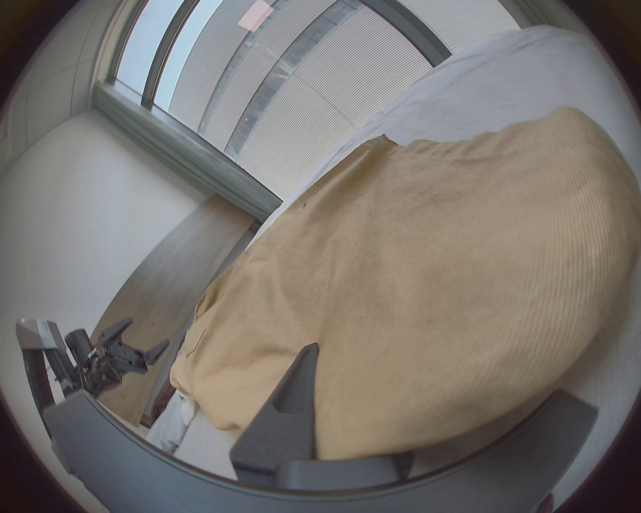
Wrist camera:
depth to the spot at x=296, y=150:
102.8cm
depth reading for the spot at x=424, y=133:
13.1cm
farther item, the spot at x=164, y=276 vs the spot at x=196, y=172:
The spot at x=196, y=172
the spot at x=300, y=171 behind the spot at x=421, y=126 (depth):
96.7cm
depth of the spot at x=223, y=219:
113.6cm
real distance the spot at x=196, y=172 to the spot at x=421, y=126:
143.8cm
